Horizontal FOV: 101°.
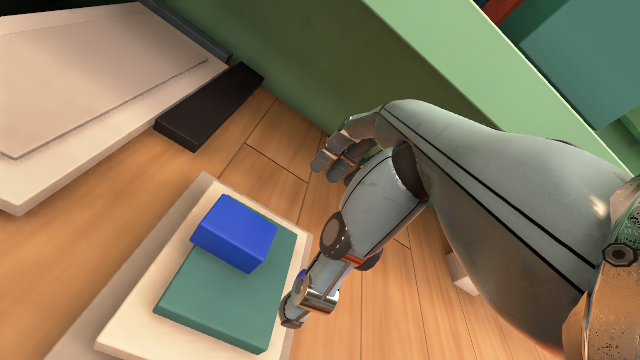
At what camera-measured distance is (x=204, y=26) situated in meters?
0.546

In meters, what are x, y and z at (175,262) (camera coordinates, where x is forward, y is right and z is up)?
(0.224, -0.122, -0.070)

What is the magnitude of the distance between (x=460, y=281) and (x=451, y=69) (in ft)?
1.590

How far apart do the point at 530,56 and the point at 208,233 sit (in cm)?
35.1

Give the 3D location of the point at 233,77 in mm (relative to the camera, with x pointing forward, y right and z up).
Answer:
(514, -167, 198)

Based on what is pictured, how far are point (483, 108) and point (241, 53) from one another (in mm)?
496

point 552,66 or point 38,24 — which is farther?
point 38,24

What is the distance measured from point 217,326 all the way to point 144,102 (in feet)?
0.952

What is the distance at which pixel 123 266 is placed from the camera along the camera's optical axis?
0.720ft

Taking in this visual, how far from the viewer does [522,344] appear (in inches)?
22.94

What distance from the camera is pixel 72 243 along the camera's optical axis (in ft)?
0.752

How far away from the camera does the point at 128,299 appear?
191mm

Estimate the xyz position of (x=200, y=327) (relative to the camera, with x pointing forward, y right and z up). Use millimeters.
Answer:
(197, -89, -109)

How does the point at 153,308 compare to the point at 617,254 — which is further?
the point at 153,308

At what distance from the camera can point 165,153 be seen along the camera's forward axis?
0.341 m

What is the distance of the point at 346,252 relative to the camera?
119 mm

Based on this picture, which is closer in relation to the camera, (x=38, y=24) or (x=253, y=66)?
(x=38, y=24)

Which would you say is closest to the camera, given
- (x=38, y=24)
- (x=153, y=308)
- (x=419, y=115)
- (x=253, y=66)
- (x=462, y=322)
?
(x=419, y=115)

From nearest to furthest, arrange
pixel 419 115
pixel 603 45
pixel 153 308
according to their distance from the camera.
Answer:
1. pixel 419 115
2. pixel 153 308
3. pixel 603 45

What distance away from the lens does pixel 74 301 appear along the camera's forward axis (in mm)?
208

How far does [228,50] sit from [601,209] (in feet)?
2.090

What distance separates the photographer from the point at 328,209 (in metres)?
0.470

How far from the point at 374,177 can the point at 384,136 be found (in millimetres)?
30
